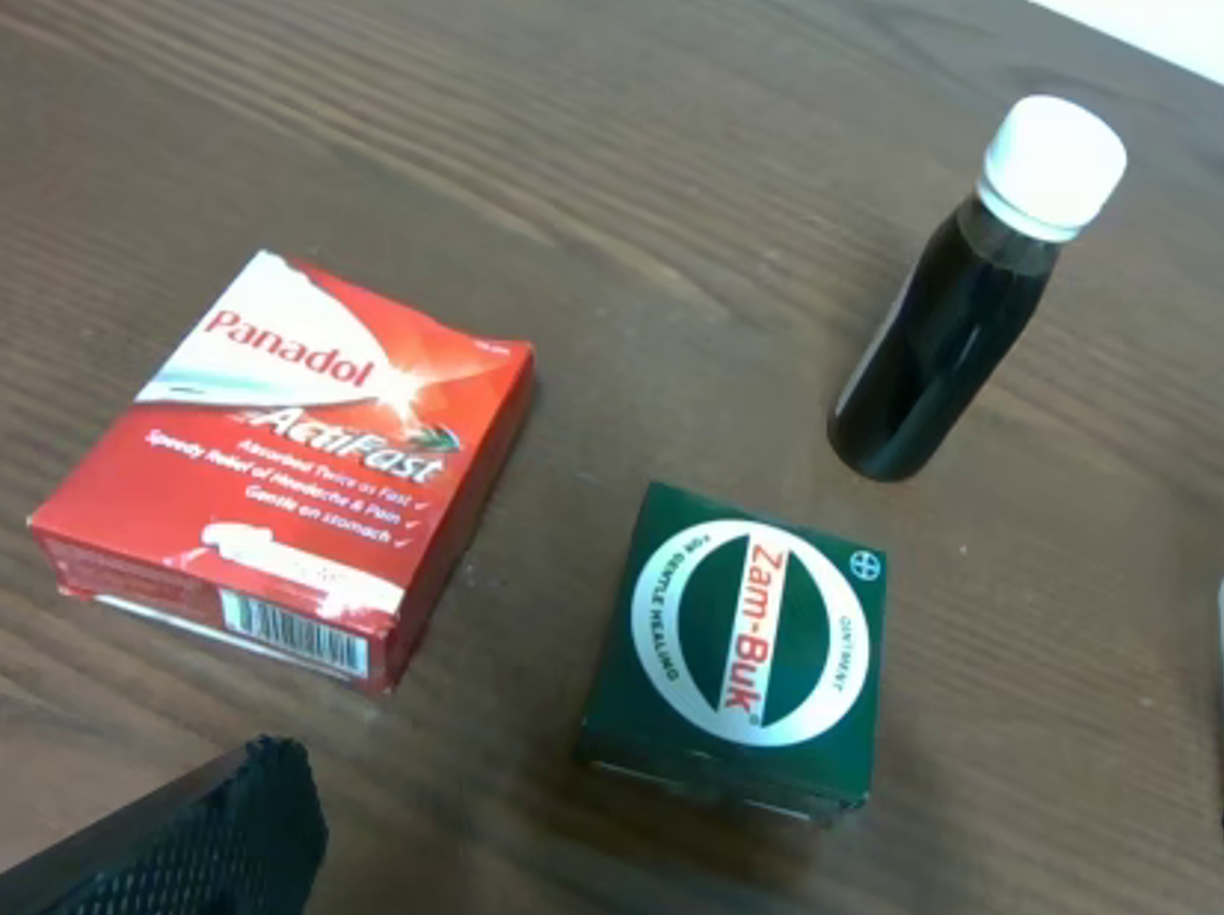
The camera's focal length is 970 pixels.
The red Panadol ActiFast box near (259,516) is at a depth of 19.4 centimeters.
The 3D distance between the white cap near (1056,155) and the small green Zam-Buk box near (739,664) comes to 13.5 centimeters.
The real-world width of the small green Zam-Buk box near (739,664) is close to 6.1 centimeters.
From where the picture was taken, the white cap near (1056,155) is about 21.8 centimeters away.
The width of the white cap near (1056,155) is 2.9 centimeters.
